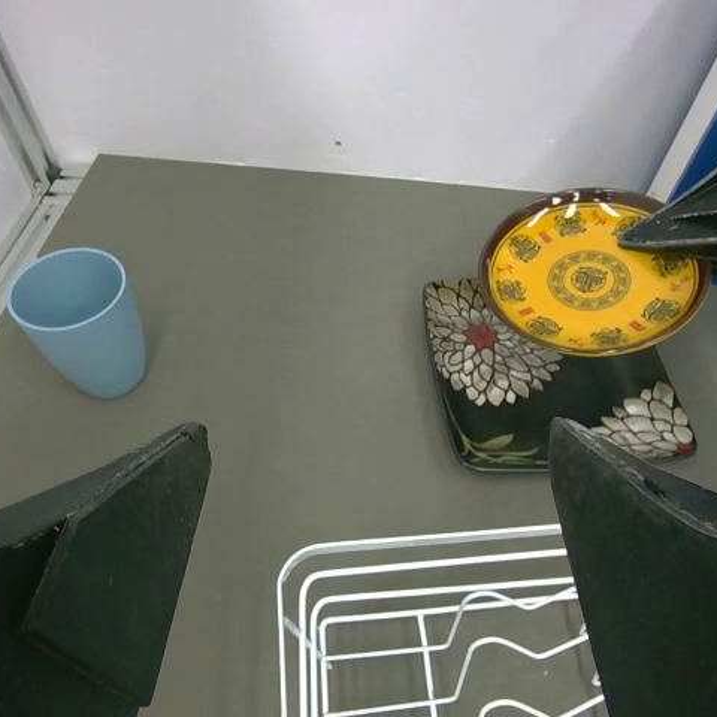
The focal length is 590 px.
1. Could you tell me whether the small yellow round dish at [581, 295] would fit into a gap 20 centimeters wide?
Yes.
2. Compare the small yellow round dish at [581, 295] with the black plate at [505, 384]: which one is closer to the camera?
small yellow round dish
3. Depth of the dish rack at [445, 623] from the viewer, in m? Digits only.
0.382
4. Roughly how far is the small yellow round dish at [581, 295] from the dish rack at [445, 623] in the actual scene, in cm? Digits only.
24.1
